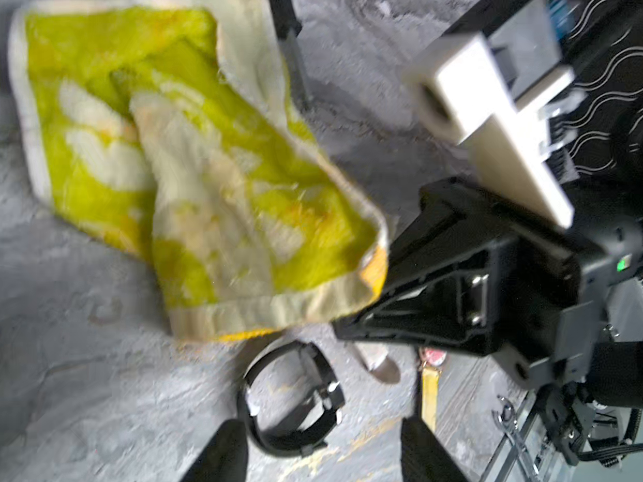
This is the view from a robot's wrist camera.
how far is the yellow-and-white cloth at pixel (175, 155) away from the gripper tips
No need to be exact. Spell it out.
Six inches
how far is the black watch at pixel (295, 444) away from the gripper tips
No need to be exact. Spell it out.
Four inches
